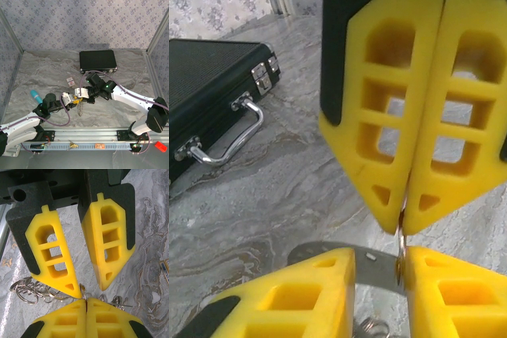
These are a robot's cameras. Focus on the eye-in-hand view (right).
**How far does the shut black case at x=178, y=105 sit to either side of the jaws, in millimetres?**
Something like 221 mm left.

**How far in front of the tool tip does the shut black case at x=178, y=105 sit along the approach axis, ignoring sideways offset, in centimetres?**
About 26 cm, forward only.

